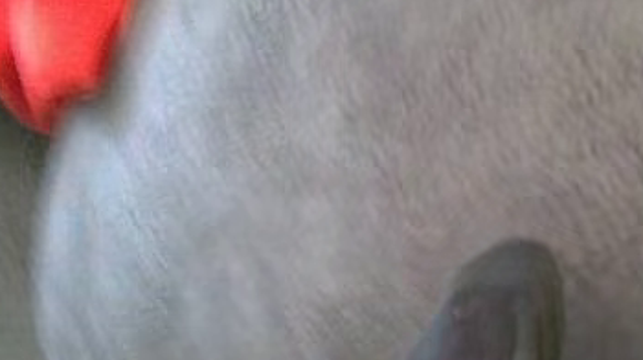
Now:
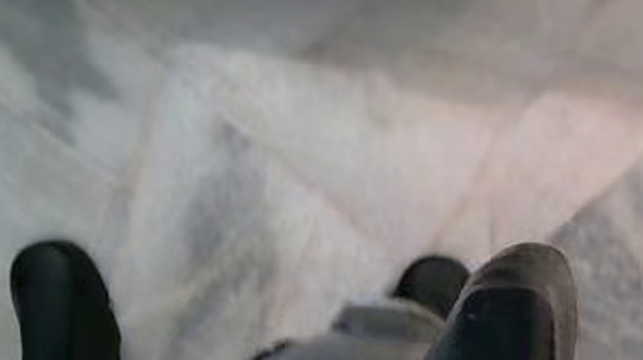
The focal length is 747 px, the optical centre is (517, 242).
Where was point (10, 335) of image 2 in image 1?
out of view
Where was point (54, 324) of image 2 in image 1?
out of view
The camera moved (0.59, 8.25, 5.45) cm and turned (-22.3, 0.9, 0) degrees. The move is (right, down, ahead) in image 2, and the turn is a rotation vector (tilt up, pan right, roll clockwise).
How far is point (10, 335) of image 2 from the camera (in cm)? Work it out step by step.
In image 1: out of view, so can't triangulate
Depth by eye ≈ 61.6 cm
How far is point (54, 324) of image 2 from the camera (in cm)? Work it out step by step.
In image 1: out of view, so can't triangulate
Depth by eye ≈ 61.0 cm
